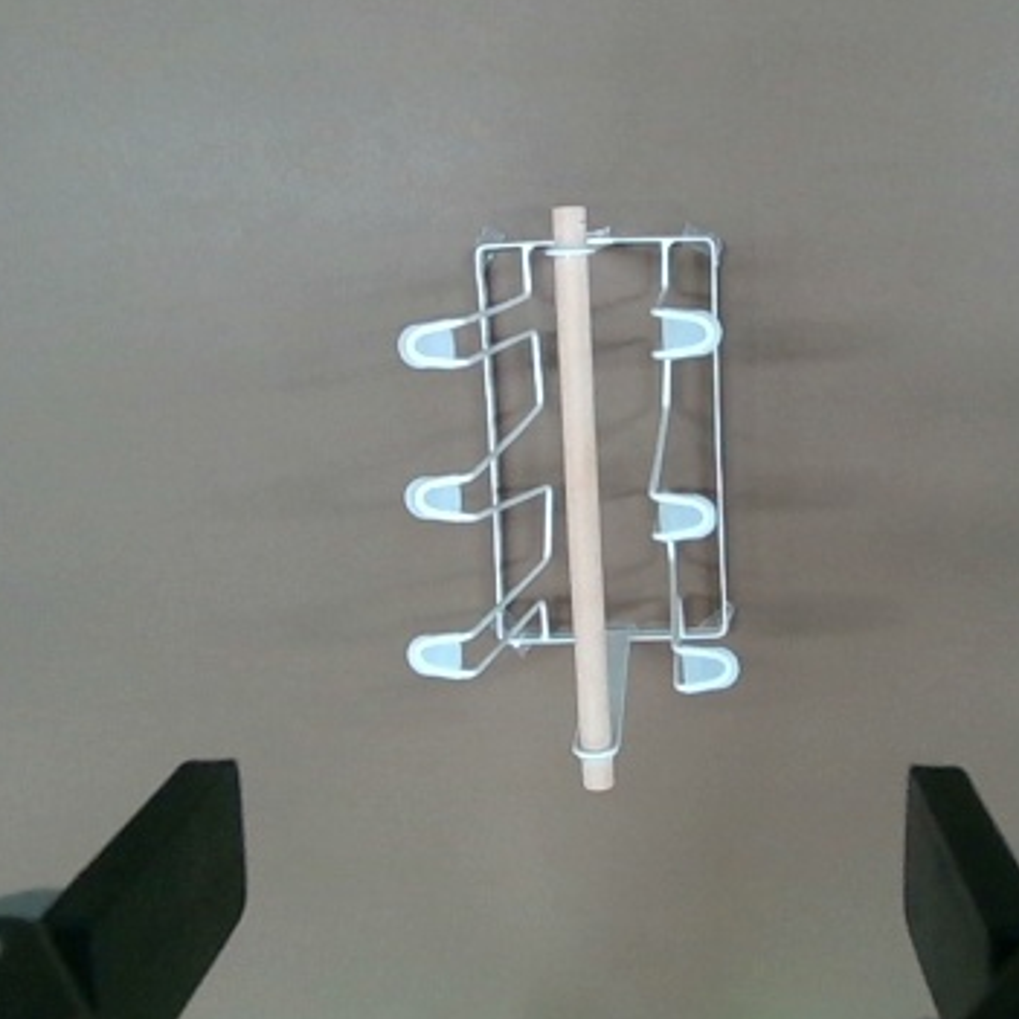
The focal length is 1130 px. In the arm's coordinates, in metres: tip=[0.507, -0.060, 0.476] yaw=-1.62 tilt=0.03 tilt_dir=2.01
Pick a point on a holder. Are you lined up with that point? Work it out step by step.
Holder: pixel (686, 518)
Spot straight below the gripper: (654, 429)
Gap right in the image ≈ 0.018 m
Gap up in the image ≈ -0.019 m
Image right, in the arm's axes = (cos(yaw), sin(yaw)) = (cos(-1.62), sin(-1.62)) = (-0.049, -0.999)
Image up, in the arm's axes = (-sin(yaw), cos(yaw)) = (0.999, -0.049)
Move = gap right × image right + gap up × image up = 0.018 × (-0.049, -0.999) + (-0.019) × (0.999, -0.049) = (-0.020, -0.017) m
New position = tip + move = (0.507, -0.060) + (-0.020, -0.017) = (0.487, -0.077) m
Distance to move = √((-0.020)² + (-0.017)²) = 0.026 m
Lined up (within 0.02 m)? 0.026 ≥ 0.02, so no
